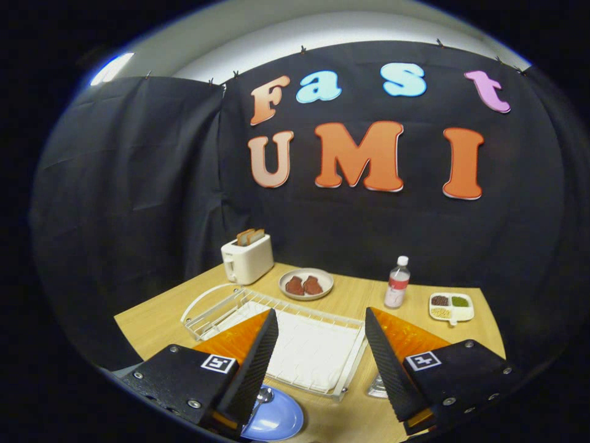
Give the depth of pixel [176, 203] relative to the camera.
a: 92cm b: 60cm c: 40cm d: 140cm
a
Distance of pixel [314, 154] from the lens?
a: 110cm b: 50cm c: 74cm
c
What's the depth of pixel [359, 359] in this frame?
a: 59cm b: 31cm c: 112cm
b
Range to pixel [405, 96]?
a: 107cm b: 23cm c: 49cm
c
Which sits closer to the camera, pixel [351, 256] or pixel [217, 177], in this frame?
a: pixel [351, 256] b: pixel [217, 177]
a
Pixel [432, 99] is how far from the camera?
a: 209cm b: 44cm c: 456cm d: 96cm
b
